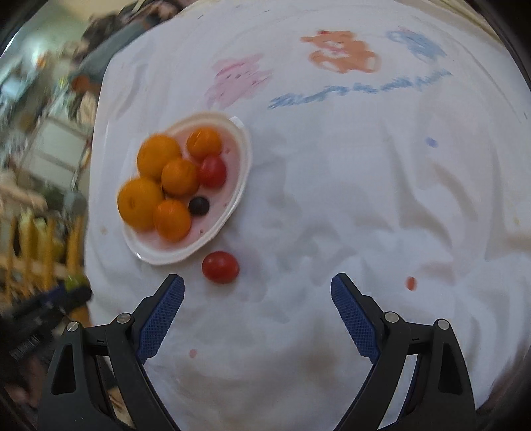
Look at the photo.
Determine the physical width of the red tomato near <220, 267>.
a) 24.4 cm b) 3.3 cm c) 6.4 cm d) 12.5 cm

b

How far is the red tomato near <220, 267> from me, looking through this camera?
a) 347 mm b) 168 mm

b

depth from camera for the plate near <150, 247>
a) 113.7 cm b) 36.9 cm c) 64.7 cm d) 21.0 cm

d

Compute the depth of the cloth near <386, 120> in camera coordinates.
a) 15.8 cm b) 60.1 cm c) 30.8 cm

a

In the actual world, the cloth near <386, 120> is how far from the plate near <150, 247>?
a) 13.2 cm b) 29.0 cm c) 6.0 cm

b

